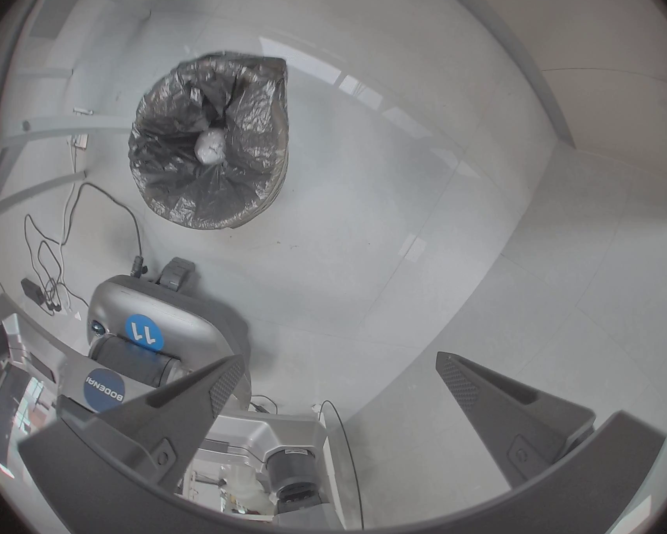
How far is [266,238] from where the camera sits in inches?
21.23

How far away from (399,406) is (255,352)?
81.2 cm

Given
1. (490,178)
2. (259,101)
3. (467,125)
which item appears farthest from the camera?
(490,178)

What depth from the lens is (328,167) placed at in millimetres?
476

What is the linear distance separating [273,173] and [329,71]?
1.179ft

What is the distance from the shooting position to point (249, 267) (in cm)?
57.2

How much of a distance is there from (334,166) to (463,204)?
458mm

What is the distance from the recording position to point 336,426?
120.4cm

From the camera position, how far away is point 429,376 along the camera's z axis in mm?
873

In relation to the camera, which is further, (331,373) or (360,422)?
(360,422)

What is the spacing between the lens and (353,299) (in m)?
0.70

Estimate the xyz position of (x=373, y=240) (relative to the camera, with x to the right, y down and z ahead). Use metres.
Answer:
(0.120, -0.080, 0.602)

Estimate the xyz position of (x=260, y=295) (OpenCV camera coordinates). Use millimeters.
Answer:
(-235, 93, 627)

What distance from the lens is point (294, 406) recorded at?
104.1 centimetres

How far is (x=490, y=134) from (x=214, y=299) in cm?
106.6

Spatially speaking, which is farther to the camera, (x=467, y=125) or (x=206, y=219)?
(x=467, y=125)

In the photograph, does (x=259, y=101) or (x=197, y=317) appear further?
(x=197, y=317)

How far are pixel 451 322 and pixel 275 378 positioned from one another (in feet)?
2.88

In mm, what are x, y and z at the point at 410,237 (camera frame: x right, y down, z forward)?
(248, -94, 621)

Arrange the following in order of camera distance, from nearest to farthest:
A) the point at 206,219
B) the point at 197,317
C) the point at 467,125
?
1. the point at 206,219
2. the point at 197,317
3. the point at 467,125

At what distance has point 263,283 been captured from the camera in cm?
60.8

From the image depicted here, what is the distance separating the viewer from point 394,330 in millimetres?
838

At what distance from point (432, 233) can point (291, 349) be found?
0.68m
